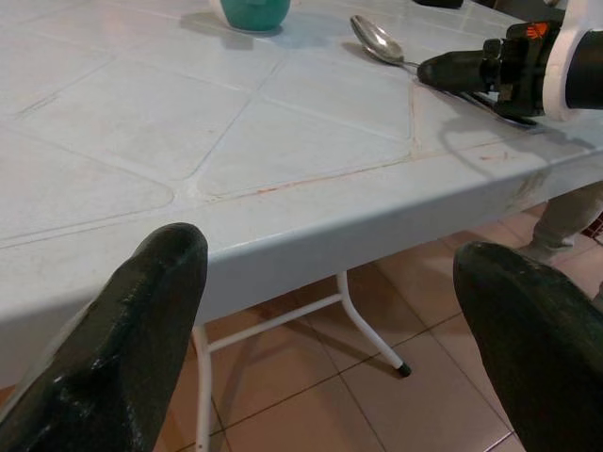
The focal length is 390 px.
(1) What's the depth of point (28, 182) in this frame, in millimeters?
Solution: 170 millimeters
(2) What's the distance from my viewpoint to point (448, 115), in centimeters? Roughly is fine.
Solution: 28 centimeters
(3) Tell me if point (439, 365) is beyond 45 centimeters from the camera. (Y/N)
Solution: Y
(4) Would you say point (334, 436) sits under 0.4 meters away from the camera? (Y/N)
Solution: N
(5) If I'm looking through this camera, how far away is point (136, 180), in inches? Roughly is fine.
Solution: 7 inches
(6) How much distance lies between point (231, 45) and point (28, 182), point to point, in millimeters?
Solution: 219 millimeters
